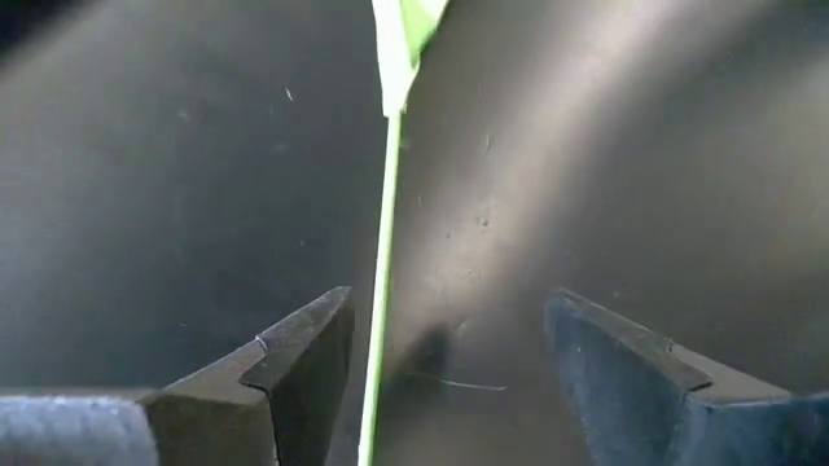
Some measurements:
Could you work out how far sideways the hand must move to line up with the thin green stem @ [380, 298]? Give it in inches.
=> 0.9 inches left.
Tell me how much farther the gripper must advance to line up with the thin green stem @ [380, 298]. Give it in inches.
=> Approximately 1.4 inches.
